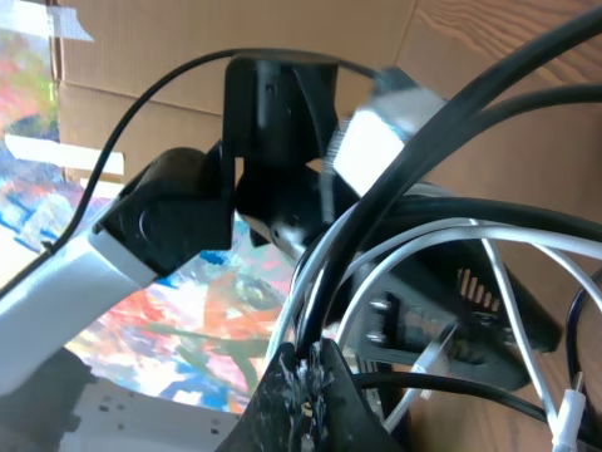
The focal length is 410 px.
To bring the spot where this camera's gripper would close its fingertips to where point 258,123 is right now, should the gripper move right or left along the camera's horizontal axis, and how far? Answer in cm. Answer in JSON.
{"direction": "left", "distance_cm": 2.4}

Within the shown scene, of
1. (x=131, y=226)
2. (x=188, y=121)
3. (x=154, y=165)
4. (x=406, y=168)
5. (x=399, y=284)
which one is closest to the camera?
(x=406, y=168)

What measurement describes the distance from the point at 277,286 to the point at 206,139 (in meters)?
0.443

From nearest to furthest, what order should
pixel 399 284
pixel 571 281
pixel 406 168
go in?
pixel 406 168, pixel 399 284, pixel 571 281

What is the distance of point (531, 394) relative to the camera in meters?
0.311

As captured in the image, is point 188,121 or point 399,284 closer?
point 399,284

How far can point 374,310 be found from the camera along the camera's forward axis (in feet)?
0.613

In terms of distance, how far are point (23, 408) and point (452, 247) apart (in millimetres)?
348

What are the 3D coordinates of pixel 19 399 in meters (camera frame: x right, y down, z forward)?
(-0.226, 0.139, 0.321)

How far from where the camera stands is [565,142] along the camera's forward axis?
32.5cm

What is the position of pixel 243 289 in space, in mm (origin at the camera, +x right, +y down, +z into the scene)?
(-151, 167, 1077)

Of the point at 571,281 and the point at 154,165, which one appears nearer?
the point at 154,165

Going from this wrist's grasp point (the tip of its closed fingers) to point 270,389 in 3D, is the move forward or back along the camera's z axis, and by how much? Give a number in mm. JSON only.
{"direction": "back", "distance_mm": 29}

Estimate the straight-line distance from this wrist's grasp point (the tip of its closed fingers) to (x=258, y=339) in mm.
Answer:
1146

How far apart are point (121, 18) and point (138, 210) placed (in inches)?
24.01

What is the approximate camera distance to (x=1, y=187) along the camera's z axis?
87.9 cm

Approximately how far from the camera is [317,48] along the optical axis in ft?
2.393

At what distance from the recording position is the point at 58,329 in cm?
28.4

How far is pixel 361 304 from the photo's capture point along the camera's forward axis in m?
0.177

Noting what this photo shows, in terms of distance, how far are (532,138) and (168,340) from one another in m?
1.085

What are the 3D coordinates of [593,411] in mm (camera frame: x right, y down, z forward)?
(190, 120, 264)

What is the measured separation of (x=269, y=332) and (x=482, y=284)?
40.95 inches

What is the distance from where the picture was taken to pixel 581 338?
28.1cm

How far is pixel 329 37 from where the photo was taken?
718 mm

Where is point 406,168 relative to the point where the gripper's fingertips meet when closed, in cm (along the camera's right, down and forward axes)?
(2.6, -4.8, 0.0)

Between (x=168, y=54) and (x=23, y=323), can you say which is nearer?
(x=23, y=323)

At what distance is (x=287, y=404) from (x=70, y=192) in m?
0.980
